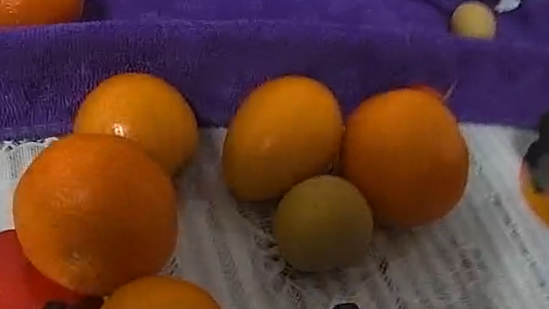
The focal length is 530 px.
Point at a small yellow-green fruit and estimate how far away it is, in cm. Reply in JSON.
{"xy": [321, 225], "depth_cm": 13.3}
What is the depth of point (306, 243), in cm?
13.2
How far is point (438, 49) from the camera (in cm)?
17.0
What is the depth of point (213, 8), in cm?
21.0
